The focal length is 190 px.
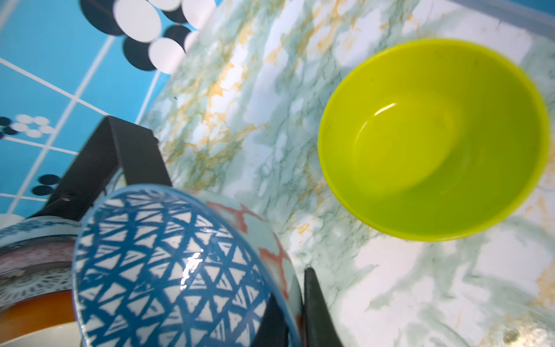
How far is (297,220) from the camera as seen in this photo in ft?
0.604

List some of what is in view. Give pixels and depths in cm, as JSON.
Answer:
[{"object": "lime green bowl", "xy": [435, 140], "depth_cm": 14.5}, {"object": "blue-and-white patterned bowl", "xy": [180, 264], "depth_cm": 12.1}]

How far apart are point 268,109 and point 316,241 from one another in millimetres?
142

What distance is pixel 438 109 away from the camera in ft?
0.470

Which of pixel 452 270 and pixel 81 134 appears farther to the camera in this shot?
pixel 81 134

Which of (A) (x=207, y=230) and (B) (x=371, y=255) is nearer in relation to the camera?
(A) (x=207, y=230)

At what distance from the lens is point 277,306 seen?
0.233ft

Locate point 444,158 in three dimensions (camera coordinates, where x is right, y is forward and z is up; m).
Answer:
(0.113, 0.140, 0.008)

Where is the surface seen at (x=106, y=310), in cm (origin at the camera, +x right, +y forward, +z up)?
(-9.9, 10.6, -7.1)

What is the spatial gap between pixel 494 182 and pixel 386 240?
2.88 inches

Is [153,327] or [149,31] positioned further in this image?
[149,31]

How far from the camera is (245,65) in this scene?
25.0 centimetres

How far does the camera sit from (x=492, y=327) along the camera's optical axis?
0.397 feet

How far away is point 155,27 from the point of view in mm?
307

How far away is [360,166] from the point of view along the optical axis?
0.162 meters

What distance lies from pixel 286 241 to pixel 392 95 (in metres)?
0.148

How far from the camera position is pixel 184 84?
296 millimetres

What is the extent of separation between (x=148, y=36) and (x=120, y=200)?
340 mm
